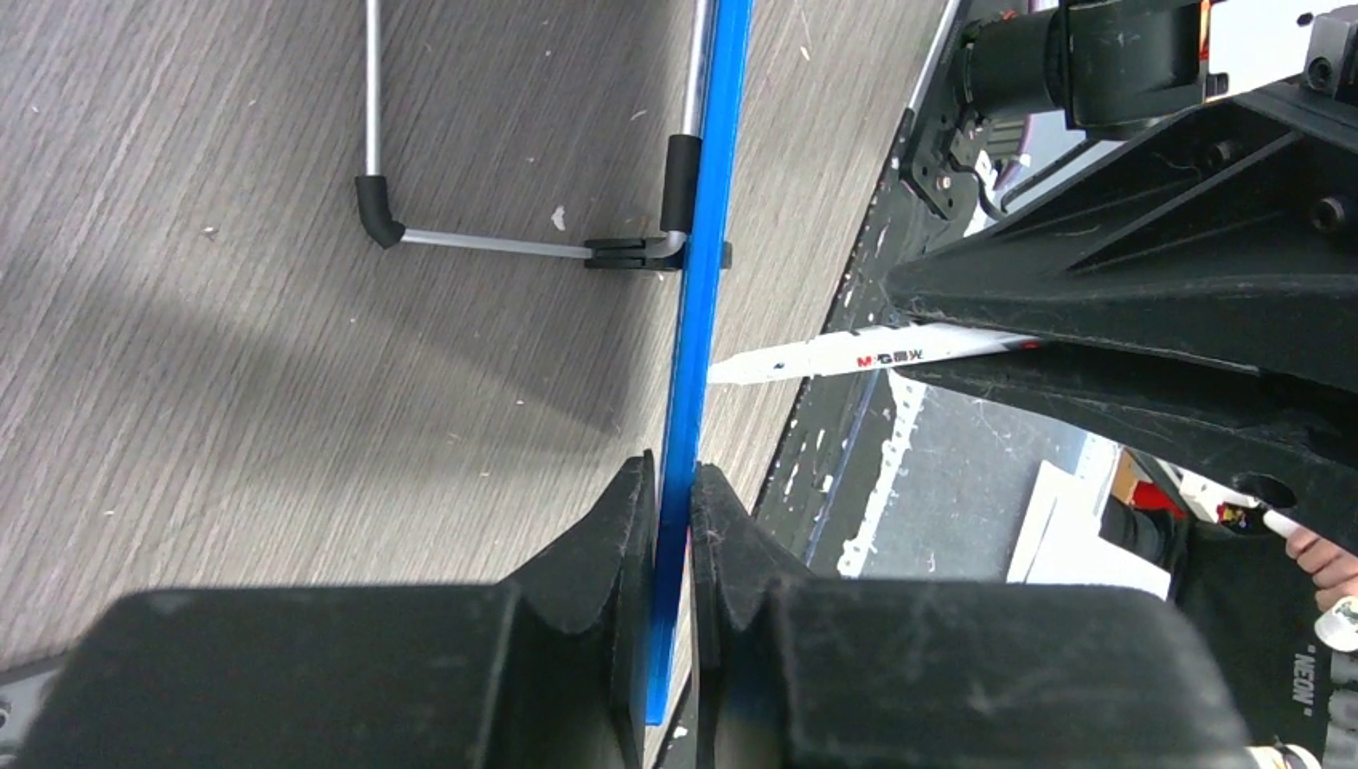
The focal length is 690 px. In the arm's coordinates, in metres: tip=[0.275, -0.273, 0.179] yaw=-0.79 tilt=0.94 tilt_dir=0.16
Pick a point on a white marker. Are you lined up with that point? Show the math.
White marker: pixel (870, 348)
Where the gripper would land if lowered vertically: (414, 384)
Offset right in the picture ~ 0.049 m
Offset up in the picture ~ 0.024 m
Picture right, in the arm's axes = (cos(yaw), sin(yaw)) = (cos(-0.79), sin(-0.79)) = (0.704, -0.710)
Picture up, in the arm's axes = (-sin(yaw), cos(yaw)) = (0.710, 0.704)
Move = offset right * picture right + offset up * picture up = 0.049 * (0.704, -0.710) + 0.024 * (0.710, 0.704) = (0.052, -0.018) m
Goal = tip + move = (0.275, -0.273) + (0.052, -0.018) = (0.327, -0.291) m
Length of the move = sqrt(0.052**2 + (-0.018)**2) = 0.055 m
Lined up (within 0.02 m)? 0.055 >= 0.02, so no
